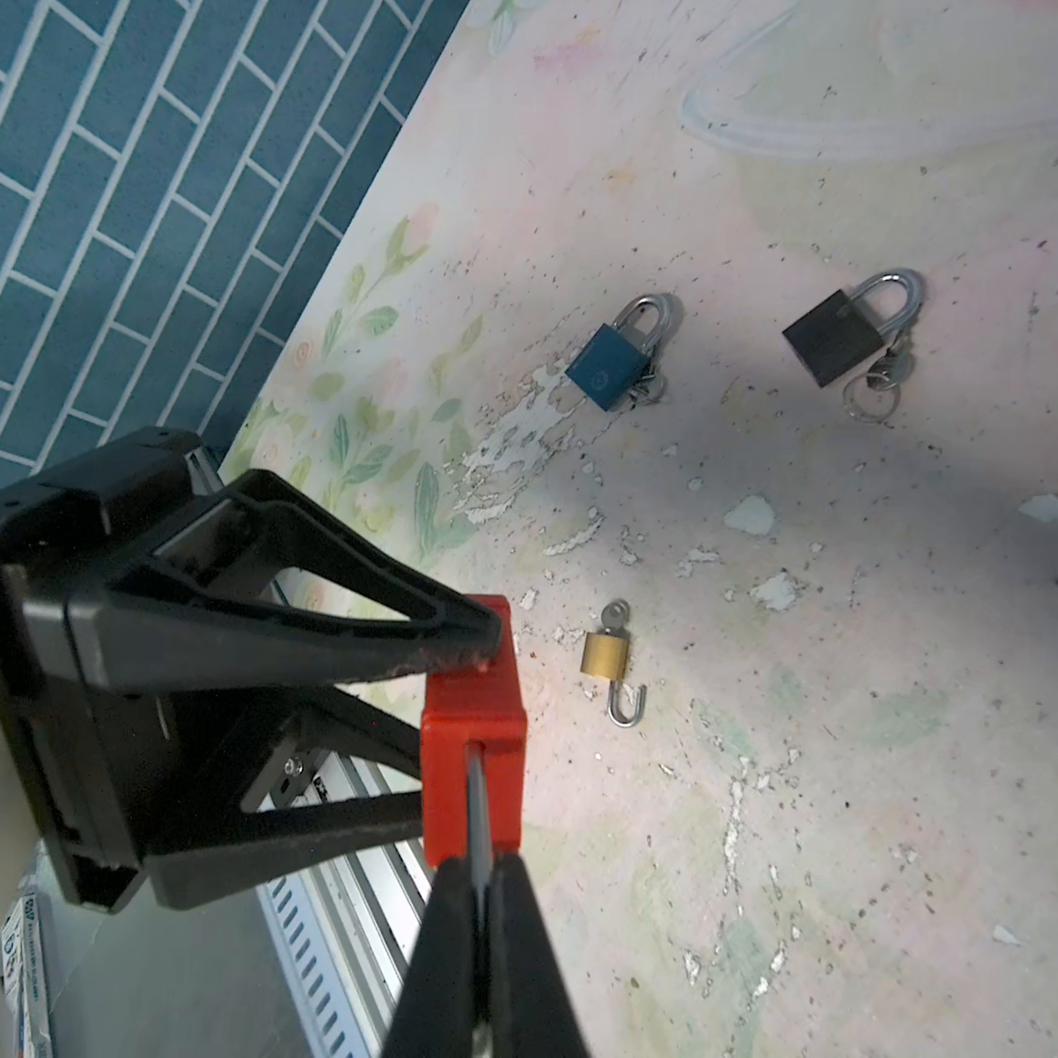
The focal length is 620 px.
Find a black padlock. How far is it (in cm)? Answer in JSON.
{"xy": [834, 339], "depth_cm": 27.3}
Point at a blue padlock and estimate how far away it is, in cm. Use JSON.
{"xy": [614, 365], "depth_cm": 34.2}
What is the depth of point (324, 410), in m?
0.544
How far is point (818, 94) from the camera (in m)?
0.319
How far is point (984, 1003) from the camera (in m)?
0.202
